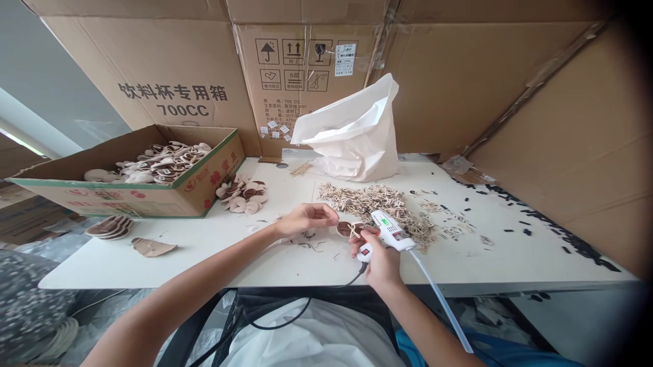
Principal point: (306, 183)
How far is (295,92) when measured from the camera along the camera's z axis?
0.516 metres

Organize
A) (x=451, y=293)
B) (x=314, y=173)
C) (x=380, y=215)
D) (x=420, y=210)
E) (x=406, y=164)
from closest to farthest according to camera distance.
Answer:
1. (x=380, y=215)
2. (x=420, y=210)
3. (x=314, y=173)
4. (x=406, y=164)
5. (x=451, y=293)

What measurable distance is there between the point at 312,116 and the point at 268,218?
425 mm

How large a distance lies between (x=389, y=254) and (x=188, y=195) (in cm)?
44.6

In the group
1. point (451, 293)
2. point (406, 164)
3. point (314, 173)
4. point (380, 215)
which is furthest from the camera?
point (451, 293)

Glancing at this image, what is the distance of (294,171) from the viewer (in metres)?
0.638

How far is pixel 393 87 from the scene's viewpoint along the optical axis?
0.344 m

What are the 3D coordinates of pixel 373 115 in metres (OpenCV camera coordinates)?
(0.159, -0.214, 0.382)

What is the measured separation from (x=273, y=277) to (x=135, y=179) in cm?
43.6

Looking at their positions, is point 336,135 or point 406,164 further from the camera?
point 406,164

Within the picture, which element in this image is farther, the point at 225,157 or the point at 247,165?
the point at 247,165

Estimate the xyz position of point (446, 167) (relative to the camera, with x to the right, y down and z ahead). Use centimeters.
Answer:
(61.5, -9.7, 71.1)

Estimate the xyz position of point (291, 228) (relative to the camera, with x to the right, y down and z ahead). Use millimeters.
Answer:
(-31, 122, 332)

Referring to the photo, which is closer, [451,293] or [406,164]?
[406,164]

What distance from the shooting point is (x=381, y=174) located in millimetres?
604

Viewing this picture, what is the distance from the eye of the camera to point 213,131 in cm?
59.1

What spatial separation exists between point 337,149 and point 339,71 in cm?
28.5

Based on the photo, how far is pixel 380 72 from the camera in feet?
1.499

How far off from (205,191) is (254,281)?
30.0 cm

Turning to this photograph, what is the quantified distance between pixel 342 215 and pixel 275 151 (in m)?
0.453

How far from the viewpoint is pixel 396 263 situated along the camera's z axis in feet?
0.966

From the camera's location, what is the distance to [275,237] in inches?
13.00

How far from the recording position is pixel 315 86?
49.4 cm
